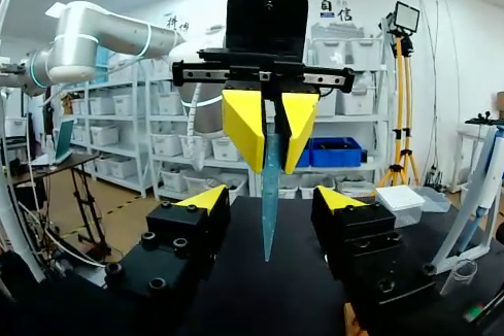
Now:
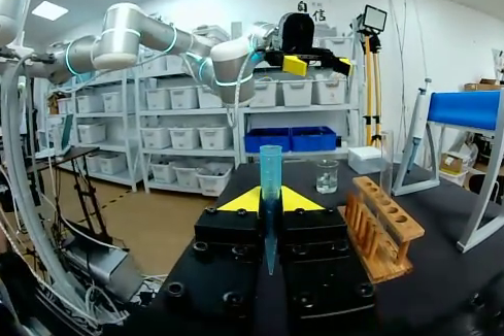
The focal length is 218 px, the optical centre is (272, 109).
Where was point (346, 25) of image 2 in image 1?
[375, 25]
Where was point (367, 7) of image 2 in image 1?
[398, 4]
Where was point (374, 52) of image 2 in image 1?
[406, 55]
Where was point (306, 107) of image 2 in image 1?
[329, 118]
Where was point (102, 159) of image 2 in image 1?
[113, 162]
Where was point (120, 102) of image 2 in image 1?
[130, 105]
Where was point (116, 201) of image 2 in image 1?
[124, 207]
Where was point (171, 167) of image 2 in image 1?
[182, 176]
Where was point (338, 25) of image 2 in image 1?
[366, 25]
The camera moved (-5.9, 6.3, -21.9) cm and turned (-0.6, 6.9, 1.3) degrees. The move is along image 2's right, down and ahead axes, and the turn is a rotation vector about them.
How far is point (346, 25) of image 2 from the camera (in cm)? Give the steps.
In image 1: (375, 25)
Lens distortion: too large to triangulate
Estimated depth: about 247.0 cm
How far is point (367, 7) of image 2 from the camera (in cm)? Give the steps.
In image 1: (398, 4)
Lens distortion: too large to triangulate
Estimated depth: about 159.6 cm
